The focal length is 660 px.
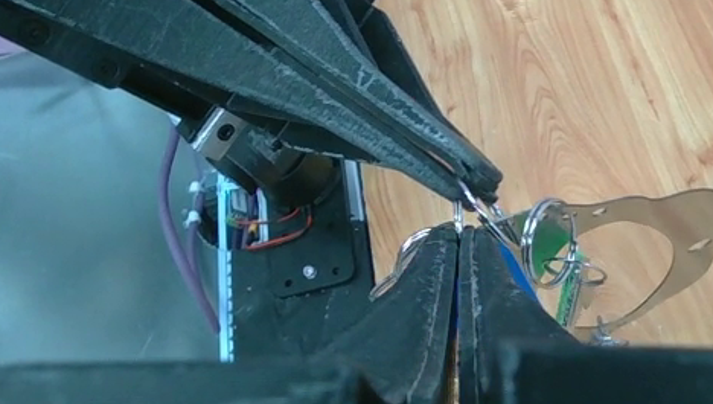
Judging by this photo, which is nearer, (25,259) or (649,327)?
(649,327)

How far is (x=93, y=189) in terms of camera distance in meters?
0.66

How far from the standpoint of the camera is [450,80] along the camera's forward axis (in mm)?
576

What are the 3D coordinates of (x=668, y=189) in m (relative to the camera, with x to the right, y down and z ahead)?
(0.238, -0.009, 0.470)

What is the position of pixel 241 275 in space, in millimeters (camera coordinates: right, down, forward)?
(-91, 59, 563)

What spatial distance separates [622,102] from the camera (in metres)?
0.51

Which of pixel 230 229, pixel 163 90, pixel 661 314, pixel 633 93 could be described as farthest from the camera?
pixel 230 229

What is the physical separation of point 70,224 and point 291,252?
23.1 cm

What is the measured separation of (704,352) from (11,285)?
69.3 cm

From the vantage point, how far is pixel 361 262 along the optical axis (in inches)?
20.93

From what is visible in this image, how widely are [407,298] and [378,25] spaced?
0.12 meters

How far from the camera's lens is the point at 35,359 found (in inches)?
23.65

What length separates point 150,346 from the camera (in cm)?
56.8

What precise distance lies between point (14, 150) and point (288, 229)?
333mm

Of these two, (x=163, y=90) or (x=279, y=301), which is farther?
(x=279, y=301)

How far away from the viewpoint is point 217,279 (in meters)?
0.57

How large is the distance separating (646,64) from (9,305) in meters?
0.59

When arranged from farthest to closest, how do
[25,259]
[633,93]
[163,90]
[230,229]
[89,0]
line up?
[25,259] → [230,229] → [633,93] → [163,90] → [89,0]

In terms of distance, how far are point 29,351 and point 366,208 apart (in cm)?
31.1

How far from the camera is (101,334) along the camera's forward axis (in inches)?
23.16

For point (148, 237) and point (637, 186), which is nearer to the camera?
point (637, 186)

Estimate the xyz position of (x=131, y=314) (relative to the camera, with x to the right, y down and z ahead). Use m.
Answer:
(-0.183, 0.093, 0.586)

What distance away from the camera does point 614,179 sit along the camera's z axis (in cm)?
48.8
